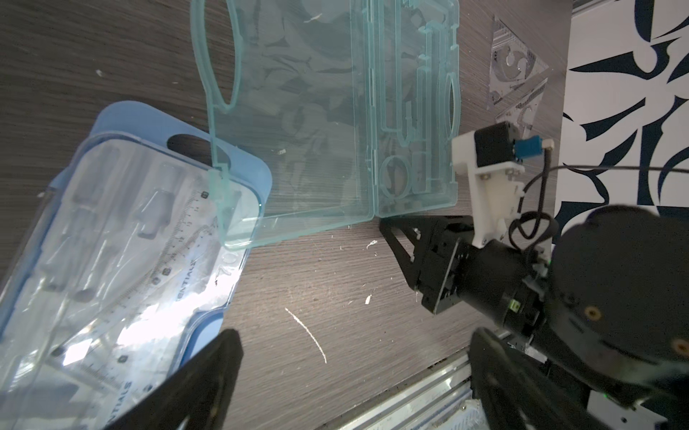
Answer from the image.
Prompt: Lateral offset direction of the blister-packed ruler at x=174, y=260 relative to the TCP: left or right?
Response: In this image, the blister-packed ruler at x=174, y=260 sits on the gripper's left.

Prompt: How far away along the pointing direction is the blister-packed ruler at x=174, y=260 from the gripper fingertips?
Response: The forward offset of the blister-packed ruler at x=174, y=260 from the gripper's fingertips along the gripper's pointing direction is 60 mm.

